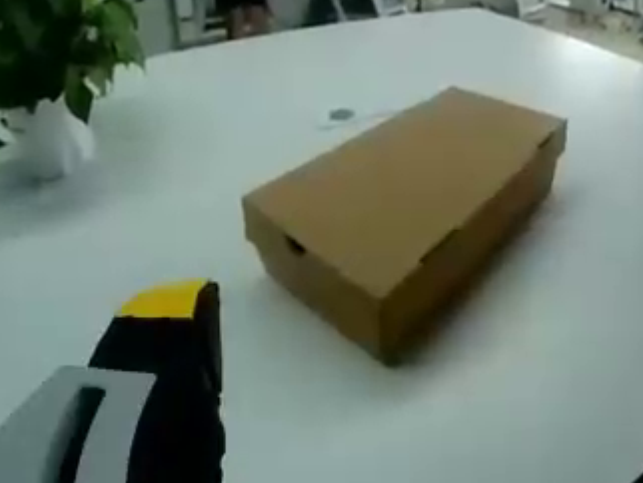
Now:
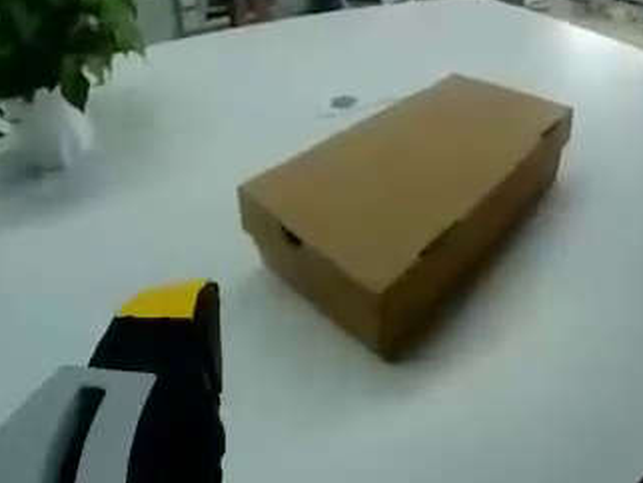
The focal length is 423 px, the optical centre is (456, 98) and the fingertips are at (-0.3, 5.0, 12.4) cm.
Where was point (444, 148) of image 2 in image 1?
[442, 160]
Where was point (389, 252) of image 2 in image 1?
[390, 259]
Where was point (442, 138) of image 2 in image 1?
[440, 150]
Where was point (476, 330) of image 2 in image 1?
[472, 337]
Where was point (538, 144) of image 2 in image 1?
[534, 155]
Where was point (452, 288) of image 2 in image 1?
[450, 295]
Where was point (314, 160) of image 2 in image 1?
[315, 171]
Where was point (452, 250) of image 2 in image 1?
[450, 258]
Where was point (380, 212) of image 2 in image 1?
[380, 221]
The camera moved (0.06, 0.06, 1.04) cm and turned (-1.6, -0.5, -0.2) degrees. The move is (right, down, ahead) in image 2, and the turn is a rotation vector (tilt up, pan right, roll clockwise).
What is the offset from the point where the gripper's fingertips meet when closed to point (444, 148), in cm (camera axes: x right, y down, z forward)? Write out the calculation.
Same point in image 1: (442, 160)
Lens distortion: small
With the camera's turn undone = (442, 160) rotated by (1.6, 0.5, 0.2) degrees = (446, 148)
Parallax in x = 446 - 444 = 2 px, too small to triangulate
Estimated depth: about 36.3 cm
Right of the camera = (x - centre x) * depth / focal length = (444 - 456) * 36.3 / 423 = -1.0 cm
Down from the camera = (y - centre y) * depth / focal length = (148 - 98) * 36.3 / 423 = 4.3 cm
Offset = (right, down, depth) - fingertips = (-1.0, 4.3, 36.3) - (-0.3, 5.0, 12.4) = (-0.7, -0.7, 23.9) cm
Between the fingers? no
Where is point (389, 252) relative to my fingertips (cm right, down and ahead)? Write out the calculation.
Same point in image 1: (390, 259)
Lens distortion: small
With the camera's turn undone = (390, 259) rotated by (1.6, 0.5, 0.2) degrees = (394, 245)
Parallax in y = 245 - 252 = -7 px, too small to triangulate
Estimated depth: about 24.8 cm
Right of the camera: about -4.2 cm
Down from the camera: about 9.5 cm
Offset = (right, down, depth) - fingertips = (-4.2, 9.5, 24.8) - (-0.3, 5.0, 12.4) = (-3.9, 4.5, 12.4) cm
Between the fingers? no
